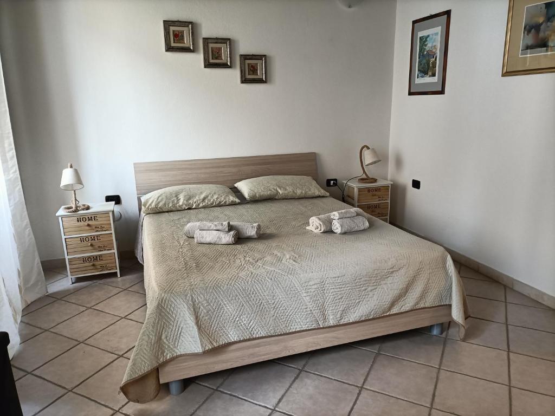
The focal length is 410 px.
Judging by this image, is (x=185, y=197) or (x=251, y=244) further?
(x=185, y=197)

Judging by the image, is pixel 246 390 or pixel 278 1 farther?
pixel 278 1

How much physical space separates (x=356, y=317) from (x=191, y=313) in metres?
0.86

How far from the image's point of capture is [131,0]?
3.39 metres

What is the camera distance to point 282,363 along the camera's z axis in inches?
89.1

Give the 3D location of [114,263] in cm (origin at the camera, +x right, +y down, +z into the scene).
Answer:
(-134, 46, 339)

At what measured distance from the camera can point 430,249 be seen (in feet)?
7.84

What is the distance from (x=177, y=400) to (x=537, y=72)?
2954mm

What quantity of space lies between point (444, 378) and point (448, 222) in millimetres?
1855

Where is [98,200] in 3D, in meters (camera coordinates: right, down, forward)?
(-1.58, -0.07, 3.65)

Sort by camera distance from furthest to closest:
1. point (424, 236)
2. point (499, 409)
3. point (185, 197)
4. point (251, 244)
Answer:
point (424, 236)
point (185, 197)
point (251, 244)
point (499, 409)

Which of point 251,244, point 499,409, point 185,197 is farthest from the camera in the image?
point 185,197

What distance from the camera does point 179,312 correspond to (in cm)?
193

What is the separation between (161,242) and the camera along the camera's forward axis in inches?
101

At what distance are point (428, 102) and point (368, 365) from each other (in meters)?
2.54

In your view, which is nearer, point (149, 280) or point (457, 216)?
point (149, 280)

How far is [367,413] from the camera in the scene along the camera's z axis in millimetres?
1895

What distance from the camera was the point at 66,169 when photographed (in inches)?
130

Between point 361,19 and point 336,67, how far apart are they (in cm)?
52

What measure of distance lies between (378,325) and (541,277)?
142 cm

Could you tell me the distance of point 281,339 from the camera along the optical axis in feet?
6.92

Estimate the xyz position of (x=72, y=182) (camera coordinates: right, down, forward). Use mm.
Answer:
(-1575, -198, 3170)

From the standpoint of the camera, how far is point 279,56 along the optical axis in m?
3.87
